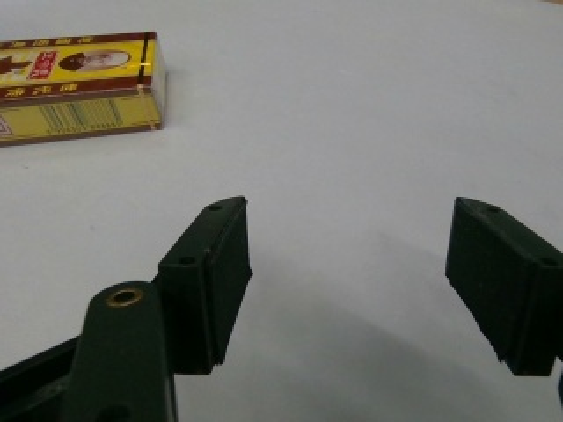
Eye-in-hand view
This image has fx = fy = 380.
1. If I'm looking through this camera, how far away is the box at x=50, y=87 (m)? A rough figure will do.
Roughly 0.18 m
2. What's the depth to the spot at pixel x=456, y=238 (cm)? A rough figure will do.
Roughly 9 cm
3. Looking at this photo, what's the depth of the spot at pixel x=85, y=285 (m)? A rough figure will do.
Roughly 0.14 m
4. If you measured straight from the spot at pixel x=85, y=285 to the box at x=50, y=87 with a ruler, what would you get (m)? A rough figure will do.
Roughly 0.10 m
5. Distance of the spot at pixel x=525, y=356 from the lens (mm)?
Roughly 69 mm
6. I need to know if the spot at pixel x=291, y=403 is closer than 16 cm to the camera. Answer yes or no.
Yes
